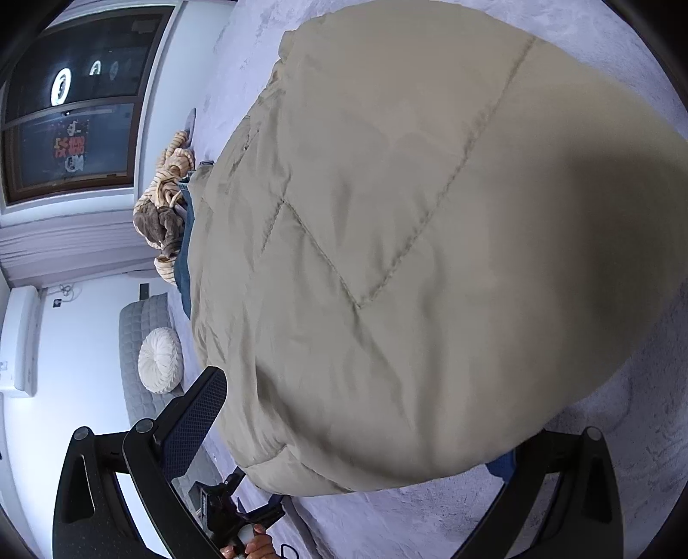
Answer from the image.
Prompt: What's the range from the camera to the spot at 125,301?
(A) 0.889 metres
(B) 1.667 metres
(C) 3.126 metres
Response: (B) 1.667 metres

Prompt: Tell me the distance between the camera and the spot at 204,142.
(A) 1.008 metres
(B) 0.655 metres
Response: (B) 0.655 metres

Prompt: Measure the straight-line distance from the spot at 153,200 to the spot at 125,301.
(A) 5.265 metres
(B) 1.484 metres
(C) 2.796 metres
(D) 9.917 metres
Response: (B) 1.484 metres

